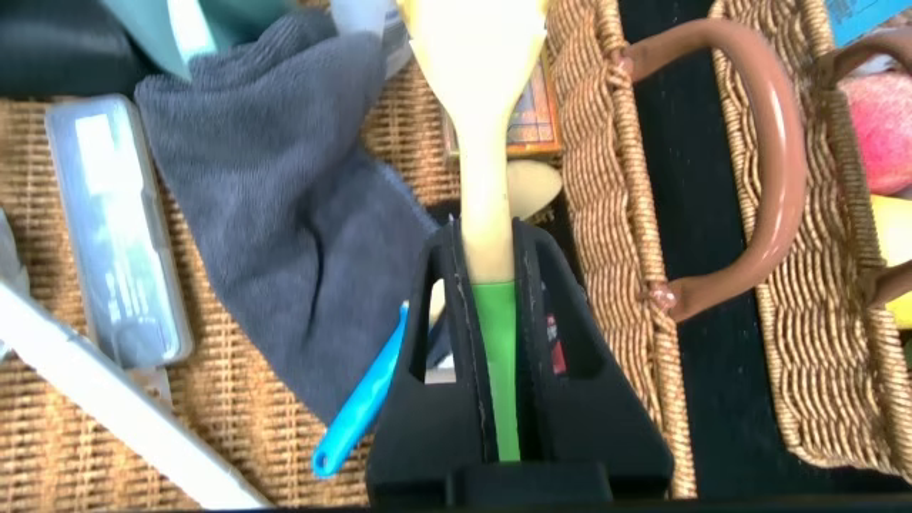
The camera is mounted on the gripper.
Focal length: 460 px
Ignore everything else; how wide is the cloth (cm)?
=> 9.1 centimetres
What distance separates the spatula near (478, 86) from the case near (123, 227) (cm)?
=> 18.3 centimetres
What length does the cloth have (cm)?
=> 12.8 centimetres
